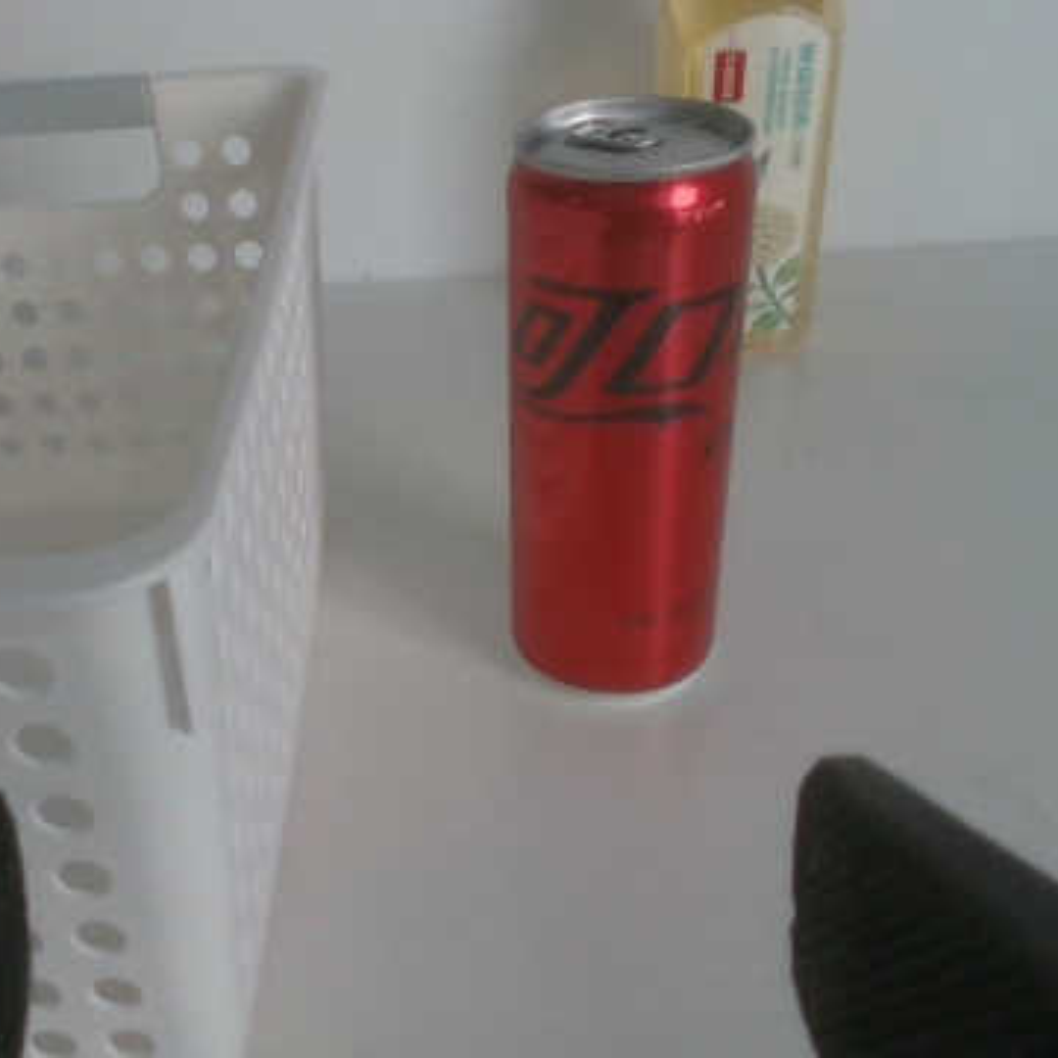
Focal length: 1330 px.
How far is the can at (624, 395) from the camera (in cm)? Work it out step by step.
Actual span ~ 5.2 cm
Endpoints: (512, 395), (736, 395)
Span in the image = 736 - 512 = 224 px
Distance from the camera = focal length * actual span / span in the image = 1330 * 5.2 / 224 = 30.9 cm
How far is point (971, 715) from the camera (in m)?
0.348
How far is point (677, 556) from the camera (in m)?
0.332
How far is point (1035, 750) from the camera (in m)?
0.334
